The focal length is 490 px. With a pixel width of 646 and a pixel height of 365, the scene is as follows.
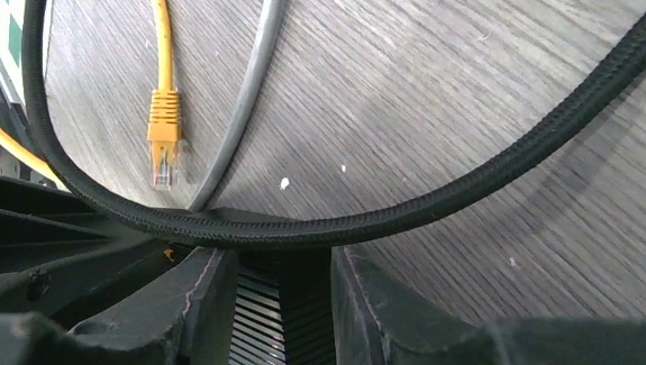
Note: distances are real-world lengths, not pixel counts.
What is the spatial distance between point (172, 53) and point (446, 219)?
147 mm

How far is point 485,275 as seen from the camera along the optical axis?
0.123 metres

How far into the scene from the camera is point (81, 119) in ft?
1.005

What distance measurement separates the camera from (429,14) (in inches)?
4.91

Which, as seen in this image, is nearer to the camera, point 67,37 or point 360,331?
point 360,331

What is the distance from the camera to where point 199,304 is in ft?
0.275

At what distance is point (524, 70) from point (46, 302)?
14.3 centimetres

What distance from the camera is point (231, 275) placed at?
106 millimetres

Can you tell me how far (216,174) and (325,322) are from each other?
0.080 meters

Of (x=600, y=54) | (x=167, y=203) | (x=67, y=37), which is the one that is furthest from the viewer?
(x=67, y=37)

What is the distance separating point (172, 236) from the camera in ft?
0.391

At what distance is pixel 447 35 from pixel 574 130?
0.040 m

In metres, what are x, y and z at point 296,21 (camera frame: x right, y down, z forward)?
(-0.009, -0.053, 0.158)

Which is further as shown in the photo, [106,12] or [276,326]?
[106,12]

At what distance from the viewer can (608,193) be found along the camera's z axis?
4.02 inches

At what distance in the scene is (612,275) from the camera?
0.103m

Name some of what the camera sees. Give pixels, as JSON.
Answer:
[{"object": "grey cable", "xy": [265, 57]}, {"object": "black braided cable", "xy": [512, 147]}]

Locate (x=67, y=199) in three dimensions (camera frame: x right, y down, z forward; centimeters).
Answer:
(-10.0, 0.7, 18.4)
